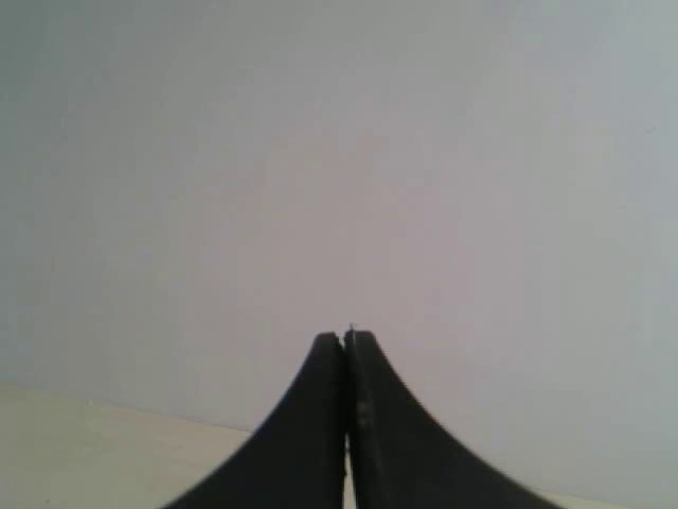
The spot at x=524, y=293 — depth in cm? Answer in a sentence.
The camera's distance to the spot at x=524, y=293 comes out to 69.5 cm.
distance the spot at x=575, y=417 and the spot at x=553, y=415
Report lengths in cm. Answer in a sentence.
The 3D distance between the spot at x=575, y=417 and the spot at x=553, y=415 comes to 3.2 cm.
The spot at x=202, y=182 is how far from the camera in cm? Answer in a sentence.
In this image, the depth of the spot at x=202, y=182 is roughly 61.4 cm.
what is distance of the spot at x=575, y=417 to the camera
Report lengths in cm. Answer in a sentence.
The spot at x=575, y=417 has a depth from the camera of 73.7 cm.
Out of the spot at x=481, y=397 and the spot at x=66, y=422, which is closer in? Answer in a sentence.
When the spot at x=481, y=397 and the spot at x=66, y=422 are compared by distance to the camera, the closer is the spot at x=66, y=422.
Could you estimate how far the spot at x=518, y=142 is from the camera in cm? Answer in a sentence.
The photo places the spot at x=518, y=142 at a depth of 65.1 cm.
